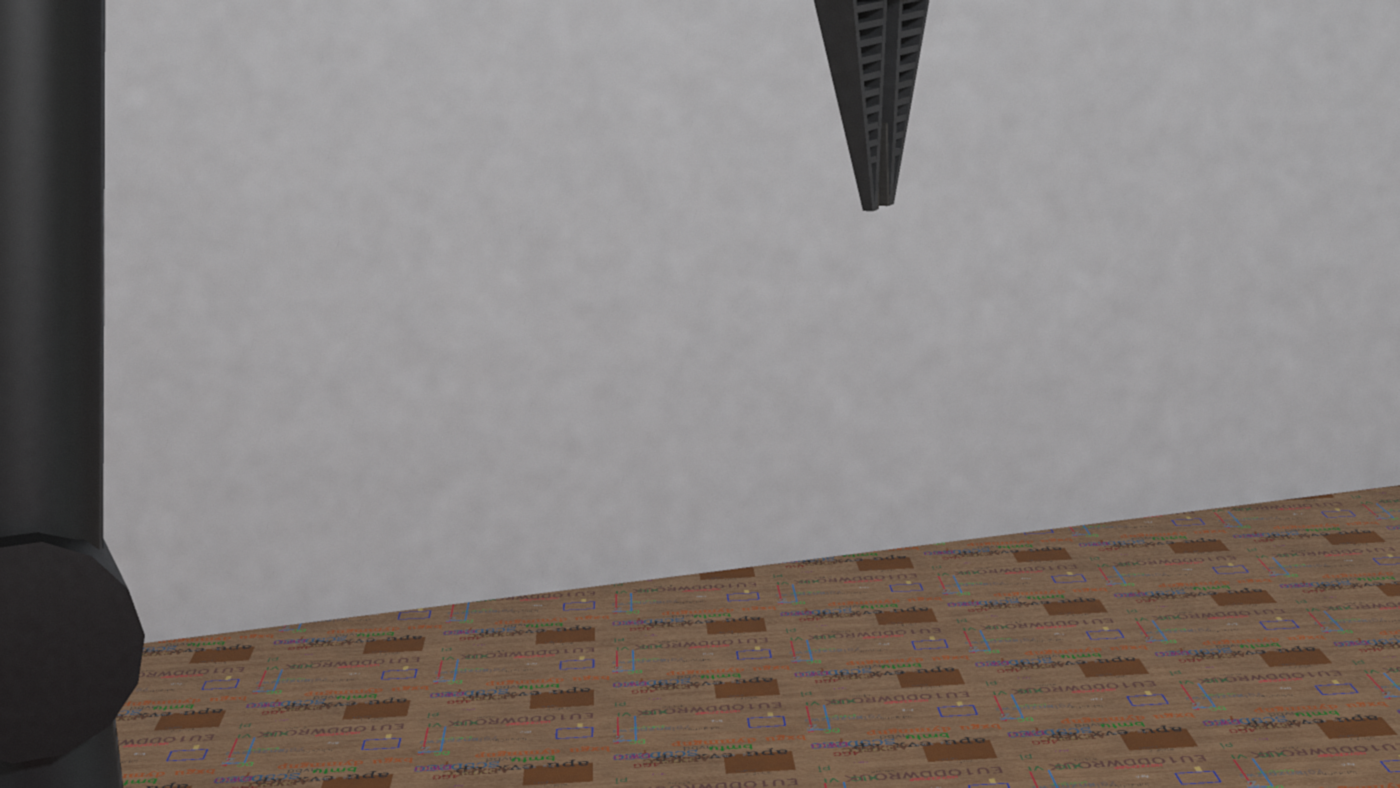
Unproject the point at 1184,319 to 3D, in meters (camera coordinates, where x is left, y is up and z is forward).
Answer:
(-0.866, 0.133, 3.893)

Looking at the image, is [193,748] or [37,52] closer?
[37,52]

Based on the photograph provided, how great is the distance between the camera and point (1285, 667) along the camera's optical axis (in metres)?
3.21

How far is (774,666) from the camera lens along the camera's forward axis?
130.27 inches

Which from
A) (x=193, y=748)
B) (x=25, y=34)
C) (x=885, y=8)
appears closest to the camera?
(x=25, y=34)

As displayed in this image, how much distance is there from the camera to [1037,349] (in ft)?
12.57

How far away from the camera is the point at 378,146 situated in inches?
136.17

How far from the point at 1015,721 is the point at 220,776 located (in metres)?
1.11

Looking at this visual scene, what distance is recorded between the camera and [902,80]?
106.7 centimetres

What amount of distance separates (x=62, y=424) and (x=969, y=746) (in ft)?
7.72

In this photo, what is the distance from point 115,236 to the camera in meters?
3.38

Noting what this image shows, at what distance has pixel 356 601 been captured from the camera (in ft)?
11.86

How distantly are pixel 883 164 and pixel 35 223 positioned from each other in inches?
18.24

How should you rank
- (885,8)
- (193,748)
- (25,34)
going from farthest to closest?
(193,748) → (885,8) → (25,34)

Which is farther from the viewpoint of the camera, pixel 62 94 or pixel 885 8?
pixel 885 8

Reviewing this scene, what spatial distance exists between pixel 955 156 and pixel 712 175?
43.0 centimetres

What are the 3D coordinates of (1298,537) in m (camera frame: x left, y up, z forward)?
(-1.046, -0.251, 3.805)

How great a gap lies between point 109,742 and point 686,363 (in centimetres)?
288.9

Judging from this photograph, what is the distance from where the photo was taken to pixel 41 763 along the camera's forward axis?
0.77m

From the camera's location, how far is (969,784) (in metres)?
2.86

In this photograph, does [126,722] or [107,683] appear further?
[126,722]

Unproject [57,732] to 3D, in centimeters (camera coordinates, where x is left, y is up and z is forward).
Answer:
(22.3, -11.8, 75.7)

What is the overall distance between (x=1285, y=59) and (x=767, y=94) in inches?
37.45
